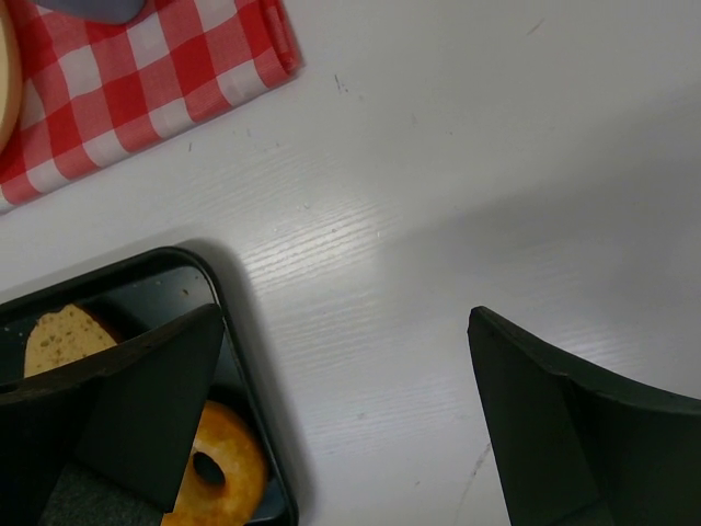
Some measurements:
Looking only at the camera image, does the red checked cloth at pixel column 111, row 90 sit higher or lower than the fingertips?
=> Higher
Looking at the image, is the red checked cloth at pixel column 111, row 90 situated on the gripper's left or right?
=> left
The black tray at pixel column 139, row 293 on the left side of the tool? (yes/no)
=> Yes
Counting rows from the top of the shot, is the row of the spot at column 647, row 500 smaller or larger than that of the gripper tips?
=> Larger
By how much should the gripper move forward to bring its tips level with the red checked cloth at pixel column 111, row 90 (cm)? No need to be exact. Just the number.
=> 20
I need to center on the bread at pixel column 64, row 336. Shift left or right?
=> left
